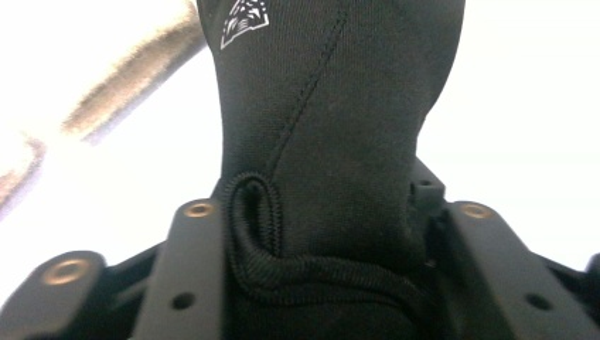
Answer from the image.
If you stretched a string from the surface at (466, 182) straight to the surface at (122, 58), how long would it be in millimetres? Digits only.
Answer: 129
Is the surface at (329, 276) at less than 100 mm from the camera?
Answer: yes
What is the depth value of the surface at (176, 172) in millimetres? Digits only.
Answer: 114
